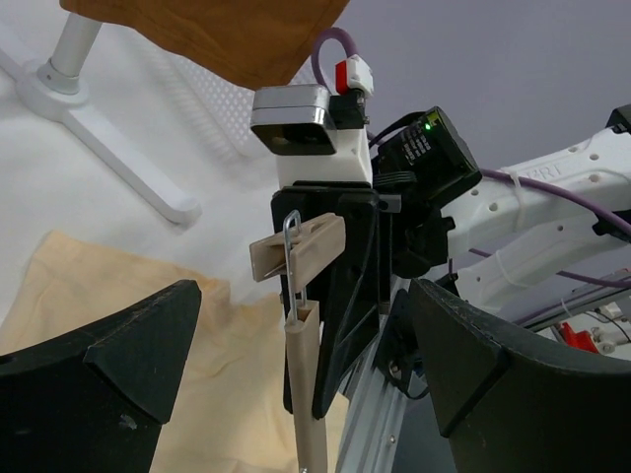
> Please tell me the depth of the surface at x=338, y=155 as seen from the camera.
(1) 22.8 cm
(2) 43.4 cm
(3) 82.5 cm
1
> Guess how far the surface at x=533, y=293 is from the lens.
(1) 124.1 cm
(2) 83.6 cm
2
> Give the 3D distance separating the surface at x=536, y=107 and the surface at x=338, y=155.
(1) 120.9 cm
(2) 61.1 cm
2
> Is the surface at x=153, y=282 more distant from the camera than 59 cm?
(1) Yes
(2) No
2
